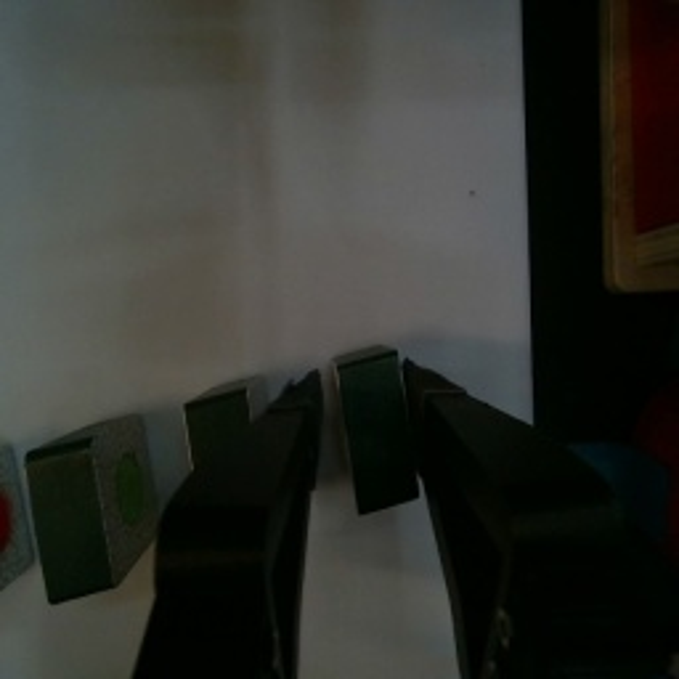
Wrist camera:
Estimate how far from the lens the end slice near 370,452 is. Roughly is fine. 13 centimetres.
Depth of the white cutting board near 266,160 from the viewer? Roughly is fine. 16 centimetres.
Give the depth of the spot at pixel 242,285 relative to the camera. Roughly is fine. 16 centimetres.
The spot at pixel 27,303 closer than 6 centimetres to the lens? No.
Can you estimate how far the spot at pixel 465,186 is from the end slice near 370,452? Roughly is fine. 9 centimetres.
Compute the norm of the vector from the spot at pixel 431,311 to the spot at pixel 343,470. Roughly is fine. 6 centimetres.
